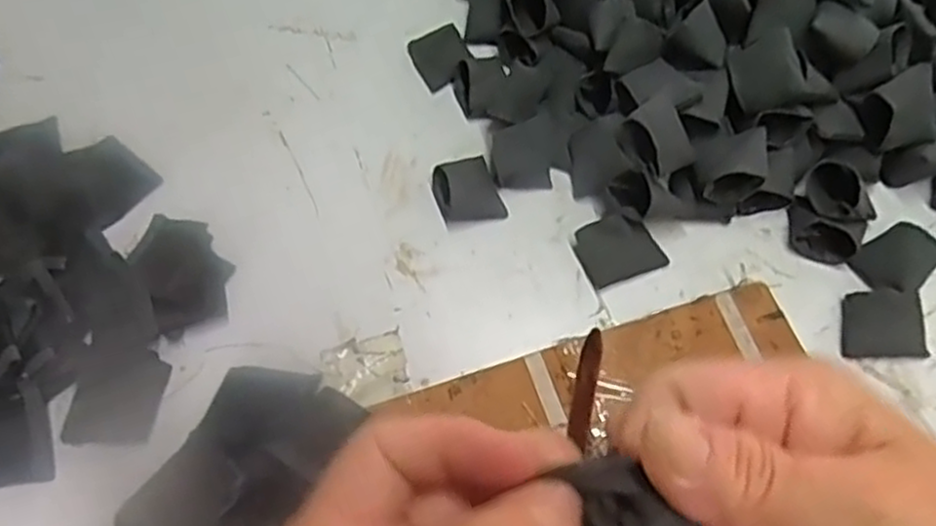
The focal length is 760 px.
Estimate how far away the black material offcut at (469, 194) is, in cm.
45.2
